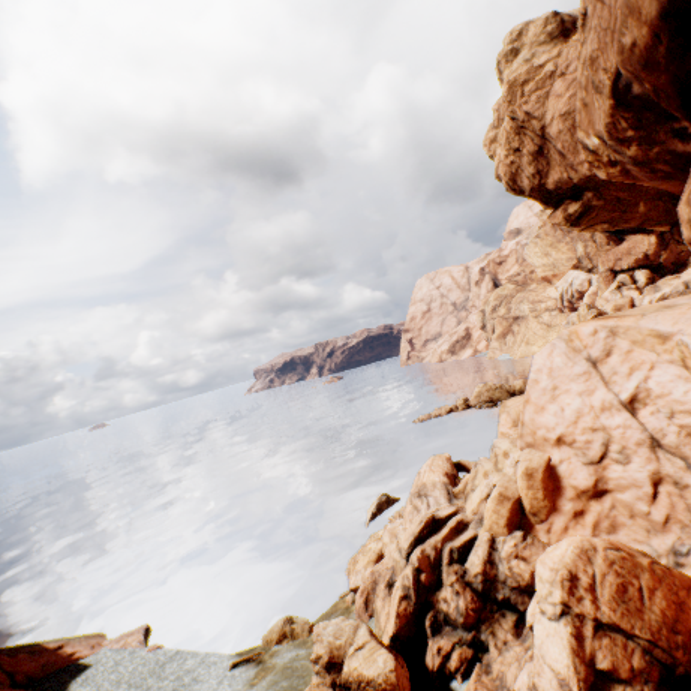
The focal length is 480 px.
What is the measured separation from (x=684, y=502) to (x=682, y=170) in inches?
372

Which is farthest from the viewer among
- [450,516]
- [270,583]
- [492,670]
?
[270,583]

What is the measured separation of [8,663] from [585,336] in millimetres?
29927

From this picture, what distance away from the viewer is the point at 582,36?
13.8 meters

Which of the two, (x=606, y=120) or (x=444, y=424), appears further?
(x=444, y=424)

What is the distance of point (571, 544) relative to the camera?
37.9 ft

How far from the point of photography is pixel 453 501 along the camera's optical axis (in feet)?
68.6

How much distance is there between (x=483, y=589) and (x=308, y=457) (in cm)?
4502

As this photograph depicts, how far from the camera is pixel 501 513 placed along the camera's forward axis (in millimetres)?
17059

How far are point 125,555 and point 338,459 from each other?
22.0 meters

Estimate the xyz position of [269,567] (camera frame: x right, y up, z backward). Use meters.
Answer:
(-4.79, -14.22, -31.91)

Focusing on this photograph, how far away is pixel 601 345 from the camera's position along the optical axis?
15417mm

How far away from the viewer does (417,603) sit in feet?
56.0

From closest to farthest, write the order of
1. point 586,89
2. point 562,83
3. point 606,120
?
1. point 606,120
2. point 586,89
3. point 562,83

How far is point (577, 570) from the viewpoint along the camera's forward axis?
11098 millimetres

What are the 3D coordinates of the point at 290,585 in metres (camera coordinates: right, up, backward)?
(-3.08, -13.80, -28.57)

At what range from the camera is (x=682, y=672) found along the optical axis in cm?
1017

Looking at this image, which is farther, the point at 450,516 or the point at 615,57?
the point at 450,516

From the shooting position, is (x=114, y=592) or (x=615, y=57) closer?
(x=615, y=57)

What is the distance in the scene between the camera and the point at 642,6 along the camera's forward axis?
8344 millimetres

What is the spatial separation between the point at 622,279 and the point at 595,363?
2670 inches

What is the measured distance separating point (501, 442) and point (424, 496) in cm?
453

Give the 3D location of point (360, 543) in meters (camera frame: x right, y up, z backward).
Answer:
(1.07, -12.59, -31.18)
